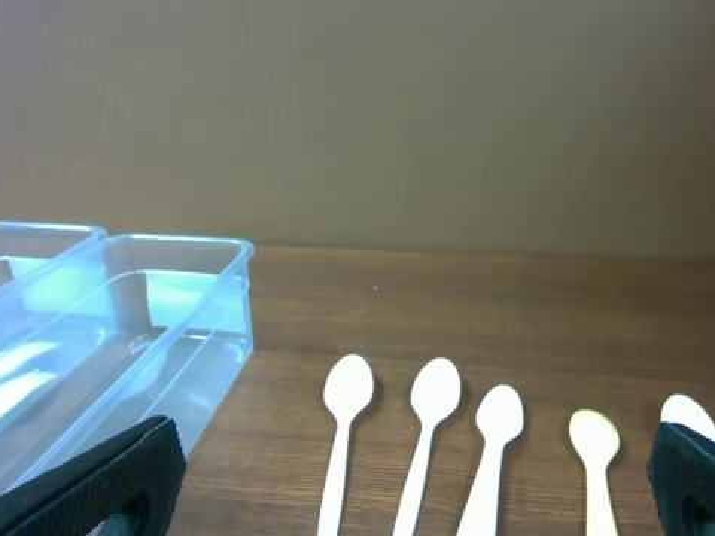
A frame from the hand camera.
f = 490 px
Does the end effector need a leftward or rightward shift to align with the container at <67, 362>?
Left, I think.
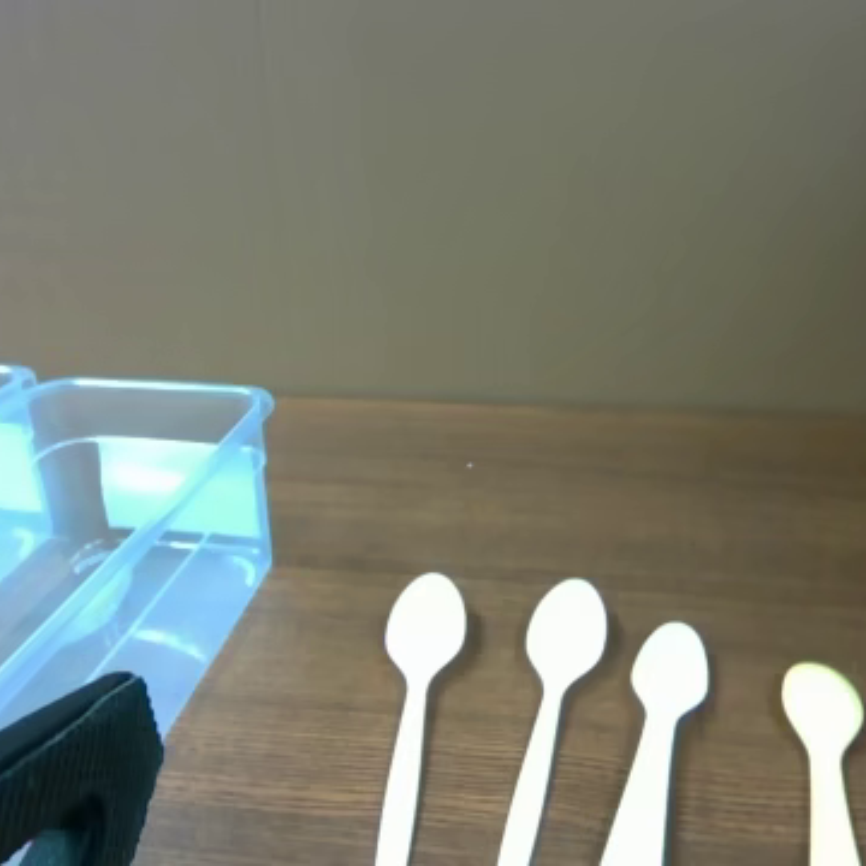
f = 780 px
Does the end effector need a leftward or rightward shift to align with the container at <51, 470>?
Left, I think.
